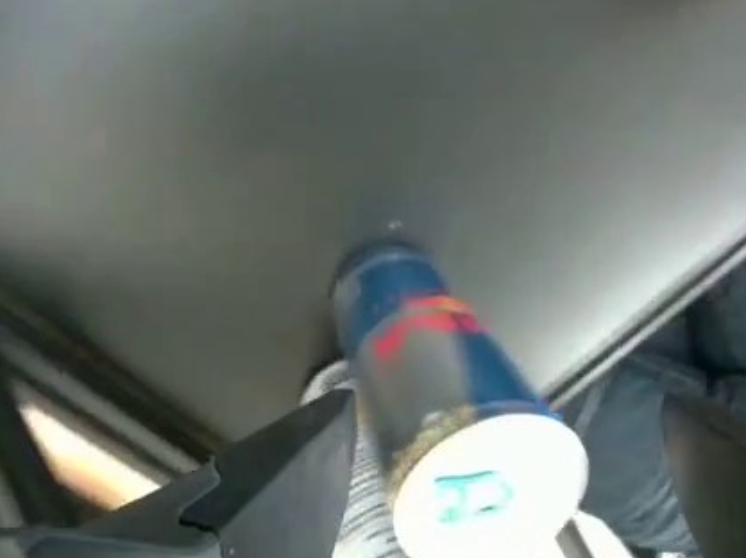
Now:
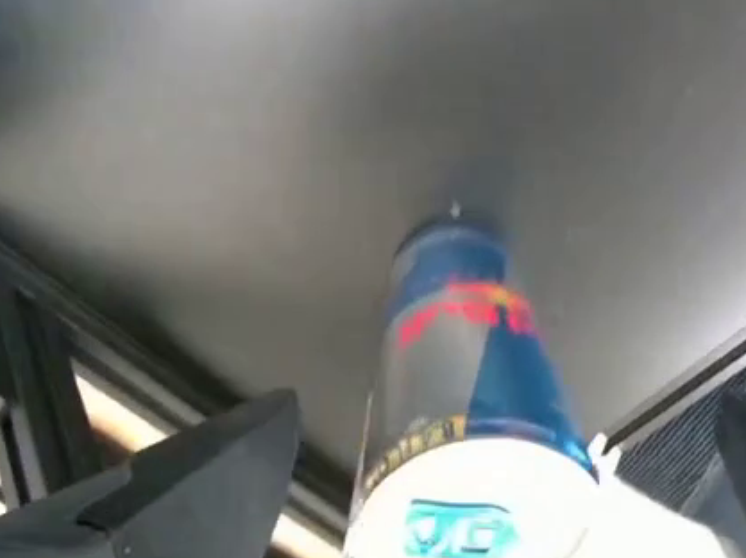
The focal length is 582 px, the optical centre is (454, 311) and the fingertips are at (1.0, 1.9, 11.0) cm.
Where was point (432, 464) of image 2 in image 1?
[452, 447]
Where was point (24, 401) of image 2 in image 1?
out of view
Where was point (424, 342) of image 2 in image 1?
[407, 352]
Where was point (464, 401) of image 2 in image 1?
[461, 394]
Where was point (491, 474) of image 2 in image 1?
[492, 449]
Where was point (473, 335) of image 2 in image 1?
[445, 340]
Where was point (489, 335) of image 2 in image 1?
[456, 338]
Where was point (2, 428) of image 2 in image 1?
out of view
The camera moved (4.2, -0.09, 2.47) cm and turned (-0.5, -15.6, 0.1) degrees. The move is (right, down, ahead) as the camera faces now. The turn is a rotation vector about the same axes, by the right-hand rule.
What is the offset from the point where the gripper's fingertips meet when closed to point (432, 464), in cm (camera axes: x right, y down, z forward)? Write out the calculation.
Match in image 1: (452, 447)
Lens distortion: small
Corrected for the turn = (452, 447) rotated by (0.5, 15.6, -0.1) degrees = (614, 446)
Parallax in x = 614 - 432 = 182 px
Pixels from centre = 614 - 454 = 160 px
Depth = (focal length * move right - pixels from centre * move ahead) / parallax = (582 * 4.2 - 160 * 2.47) / 182 = (2444.4 - 395.2) / 182 = 2049.2 / 182 = 11.3 cm
Right of the camera = (x - centre x) * depth / focal length = (432 - 454) * 11.3 / 582 = -0.4 cm
Down from the camera = (y - centre y) * depth / focal length = (464 - 311) * 11.3 / 582 = 3.0 cm
Offset = (right, down, depth) - fingertips = (-0.4, 3.0, 11.3) - (1.0, 1.9, 11.0) = (-1.4, 1.1, 0.3) cm
Between the fingers? maybe
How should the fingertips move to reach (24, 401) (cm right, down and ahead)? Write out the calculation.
Match in image 1: out of view, so can't triangulate
Depth ~ 18.2 cm
Right of the camera ~ -13.7 cm
Down from the camera ~ 2.9 cm
Offset = (right, down, depth) - fingertips = (-13.7, 2.9, 18.2) - (1.0, 1.9, 11.0) = (-14.7, 1.0, 7.2) cm
Between the fingers? no
